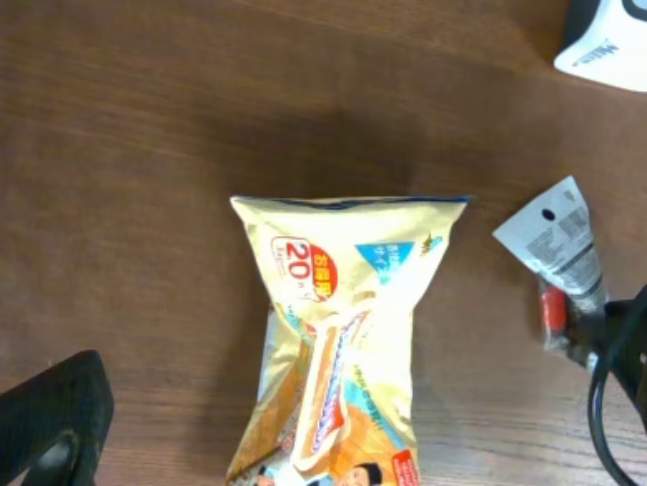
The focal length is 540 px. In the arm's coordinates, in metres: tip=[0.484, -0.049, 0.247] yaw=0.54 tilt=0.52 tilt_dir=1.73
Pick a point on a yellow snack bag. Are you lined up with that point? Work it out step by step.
Yellow snack bag: at (350, 252)
Spot straight below the gripper: (302, 262)
Offset right in the picture ≈ 0.026 m
Offset up in the picture ≈ 0.004 m
Picture right, in the arm's axes = (cos(yaw), sin(yaw)) = (cos(0.54), sin(0.54)) = (0.858, 0.514)
Picture up, in the arm's axes = (-sin(yaw), cos(yaw)) = (-0.514, 0.858)
Move = offset right × picture right + offset up × picture up = 0.026 × (0.858, 0.514) + 0.004 × (-0.514, 0.858) = (0.020, 0.017) m
New position = tip + move = (0.484, -0.049) + (0.020, 0.017) = (0.504, -0.032) m
Length of the move = √(0.020² + 0.017²) = 0.026 m
Lined up (within 0.02 m)? 0.026 ≥ 0.02, so no
